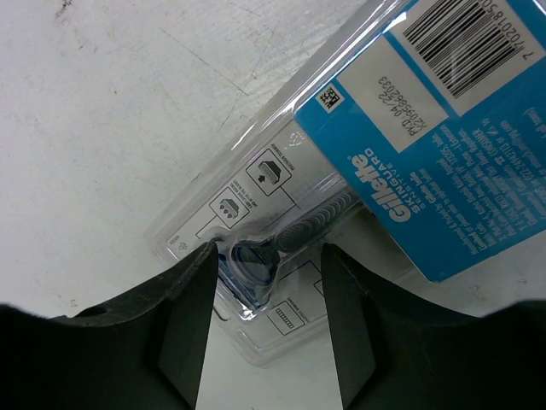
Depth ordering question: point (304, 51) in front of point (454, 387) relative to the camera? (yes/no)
No.

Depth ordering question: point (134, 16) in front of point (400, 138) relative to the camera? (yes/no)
No.

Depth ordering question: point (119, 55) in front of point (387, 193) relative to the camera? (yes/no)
No.

